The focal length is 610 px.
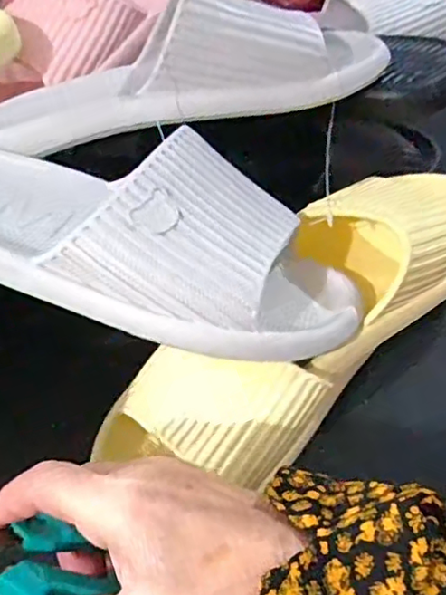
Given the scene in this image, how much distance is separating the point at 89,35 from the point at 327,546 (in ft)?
1.33

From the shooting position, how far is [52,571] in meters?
0.23

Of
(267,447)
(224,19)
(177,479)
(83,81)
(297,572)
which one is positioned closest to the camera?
(297,572)

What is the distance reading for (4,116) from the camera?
0.43m

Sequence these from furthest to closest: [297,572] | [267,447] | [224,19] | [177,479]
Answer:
[224,19] > [267,447] > [177,479] > [297,572]

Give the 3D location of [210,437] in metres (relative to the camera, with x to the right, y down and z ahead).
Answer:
(-0.006, 0.072, 0.307)

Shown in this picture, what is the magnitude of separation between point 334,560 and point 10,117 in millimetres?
358

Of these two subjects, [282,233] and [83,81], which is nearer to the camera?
[282,233]

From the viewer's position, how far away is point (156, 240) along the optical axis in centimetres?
29.6

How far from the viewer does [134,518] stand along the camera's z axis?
212 millimetres

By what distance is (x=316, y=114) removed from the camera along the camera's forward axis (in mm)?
393

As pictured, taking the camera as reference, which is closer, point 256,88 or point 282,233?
point 282,233

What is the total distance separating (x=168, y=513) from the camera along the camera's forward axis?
8.44 inches

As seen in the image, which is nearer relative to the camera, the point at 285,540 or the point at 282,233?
the point at 285,540

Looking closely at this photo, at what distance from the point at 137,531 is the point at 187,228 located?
0.15m

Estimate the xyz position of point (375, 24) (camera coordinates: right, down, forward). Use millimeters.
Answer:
(143, -254, 591)

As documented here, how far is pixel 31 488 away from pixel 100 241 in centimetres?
11.9

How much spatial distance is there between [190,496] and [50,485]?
0.05 m

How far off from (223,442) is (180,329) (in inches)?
2.44

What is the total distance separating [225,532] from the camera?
215 millimetres

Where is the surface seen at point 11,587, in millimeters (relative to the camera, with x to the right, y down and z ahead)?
(-79, 107, 220)

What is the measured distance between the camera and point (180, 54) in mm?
367

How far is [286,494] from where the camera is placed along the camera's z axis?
241 mm
